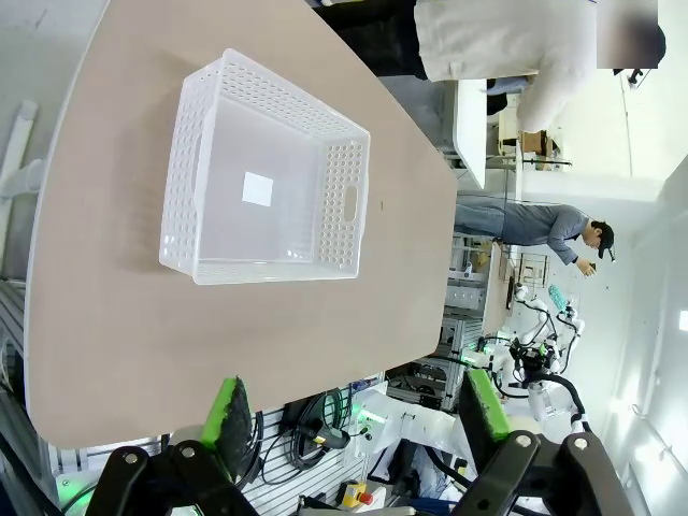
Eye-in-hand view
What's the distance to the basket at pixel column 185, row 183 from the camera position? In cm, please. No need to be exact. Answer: 32 centimetres
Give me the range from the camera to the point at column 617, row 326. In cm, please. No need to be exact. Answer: 398 centimetres
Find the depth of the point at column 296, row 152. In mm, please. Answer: 519 millimetres
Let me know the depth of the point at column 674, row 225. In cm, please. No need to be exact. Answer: 289 centimetres
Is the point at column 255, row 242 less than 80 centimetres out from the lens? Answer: yep
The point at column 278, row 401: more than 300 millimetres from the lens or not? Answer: yep
